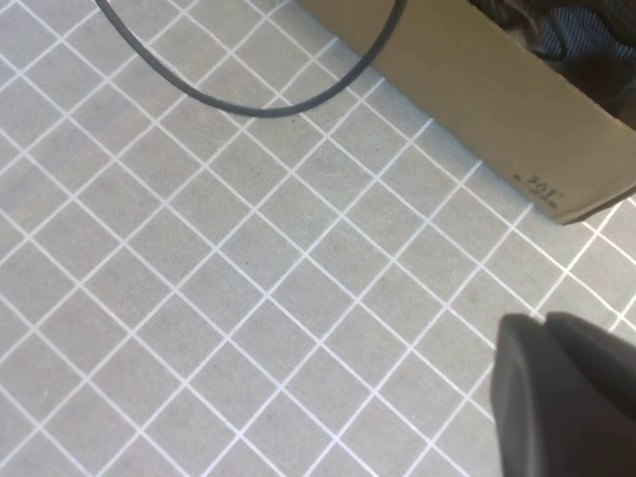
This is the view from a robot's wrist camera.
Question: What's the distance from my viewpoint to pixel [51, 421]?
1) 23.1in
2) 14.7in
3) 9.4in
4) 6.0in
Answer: 2

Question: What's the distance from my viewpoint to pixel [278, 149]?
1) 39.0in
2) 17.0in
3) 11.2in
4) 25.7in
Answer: 2

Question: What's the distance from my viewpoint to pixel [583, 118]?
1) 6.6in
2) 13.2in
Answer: 2

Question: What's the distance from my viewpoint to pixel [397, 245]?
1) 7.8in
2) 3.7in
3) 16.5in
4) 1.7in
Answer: 3

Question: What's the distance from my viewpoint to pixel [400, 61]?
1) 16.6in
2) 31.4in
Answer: 1

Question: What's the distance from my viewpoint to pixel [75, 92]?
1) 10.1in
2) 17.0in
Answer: 2

